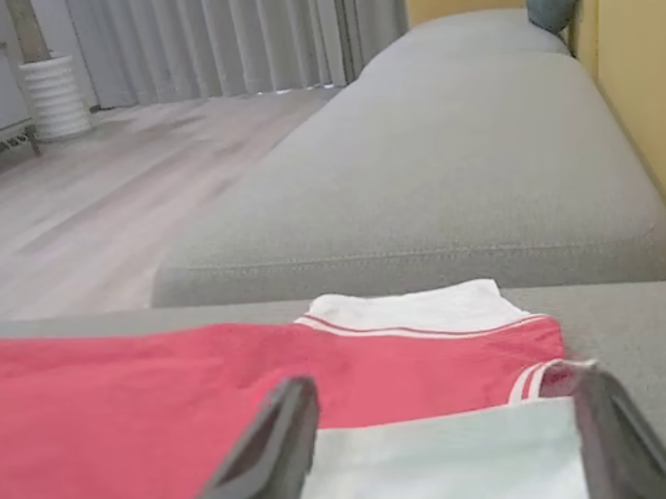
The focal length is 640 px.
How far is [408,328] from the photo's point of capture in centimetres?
38.5

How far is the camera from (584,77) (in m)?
1.25

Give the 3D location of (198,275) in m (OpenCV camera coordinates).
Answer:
(-0.134, 0.029, 0.688)

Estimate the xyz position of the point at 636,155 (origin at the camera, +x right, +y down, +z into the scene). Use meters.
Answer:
(0.407, -0.130, 0.839)

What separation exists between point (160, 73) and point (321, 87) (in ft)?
3.20

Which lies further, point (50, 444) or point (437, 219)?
point (437, 219)

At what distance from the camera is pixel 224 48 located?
401.1 cm

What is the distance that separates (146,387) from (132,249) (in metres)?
1.52

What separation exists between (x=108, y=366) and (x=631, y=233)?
46.4cm

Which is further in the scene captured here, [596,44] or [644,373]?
[596,44]

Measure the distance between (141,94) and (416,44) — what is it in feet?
8.94

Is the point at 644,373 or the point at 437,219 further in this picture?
the point at 437,219

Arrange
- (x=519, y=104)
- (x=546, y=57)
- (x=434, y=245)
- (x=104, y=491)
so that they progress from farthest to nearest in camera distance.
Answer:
(x=546, y=57) → (x=519, y=104) → (x=434, y=245) → (x=104, y=491)

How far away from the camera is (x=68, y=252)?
191.2cm

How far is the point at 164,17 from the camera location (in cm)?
404.1

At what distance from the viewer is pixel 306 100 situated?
3549mm

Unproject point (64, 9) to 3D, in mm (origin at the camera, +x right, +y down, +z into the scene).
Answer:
(-1493, -1336, 4122)

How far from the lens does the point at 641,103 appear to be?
0.85m

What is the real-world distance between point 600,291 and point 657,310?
0.171 ft

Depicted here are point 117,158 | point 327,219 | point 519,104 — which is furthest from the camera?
point 117,158

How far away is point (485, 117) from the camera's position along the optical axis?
94.4cm

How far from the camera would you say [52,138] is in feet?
11.62

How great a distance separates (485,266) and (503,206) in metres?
0.08
